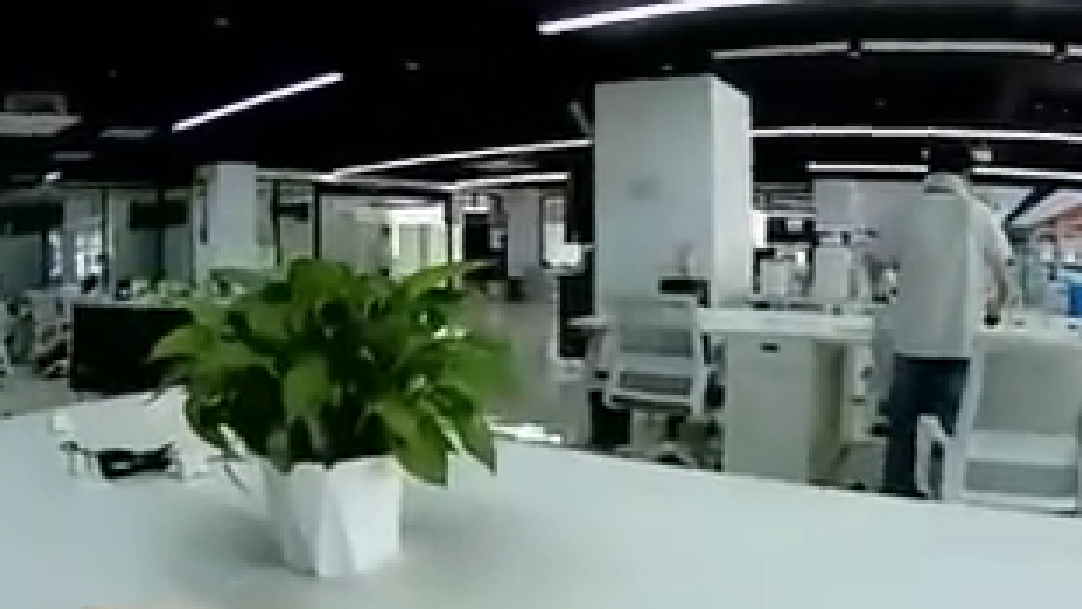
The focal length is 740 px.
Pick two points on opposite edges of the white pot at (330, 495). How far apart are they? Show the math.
Physical size ≈ 13.6 cm
Edge pixels: (269, 522), (399, 518)
Size in pixels = sqrt((399 - 269)^2 + (522 - 518)^2) = 130 px
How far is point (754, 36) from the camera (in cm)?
470.5
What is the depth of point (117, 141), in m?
5.805
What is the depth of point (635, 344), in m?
3.427
